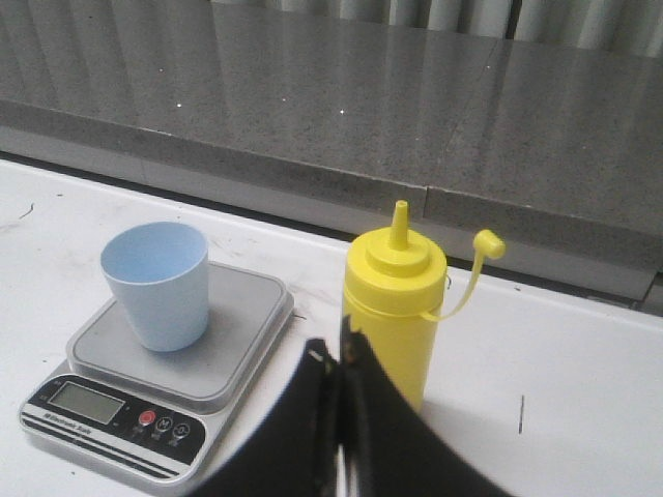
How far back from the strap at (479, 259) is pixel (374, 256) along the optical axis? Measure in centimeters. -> about 5.6 cm
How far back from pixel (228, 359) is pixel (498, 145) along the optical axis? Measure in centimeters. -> about 20.2 cm
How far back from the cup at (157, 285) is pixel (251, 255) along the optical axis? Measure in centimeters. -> about 22.8 cm
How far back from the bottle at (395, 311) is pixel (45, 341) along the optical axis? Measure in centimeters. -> about 16.1 cm
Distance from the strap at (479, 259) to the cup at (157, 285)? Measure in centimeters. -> about 21.3 cm
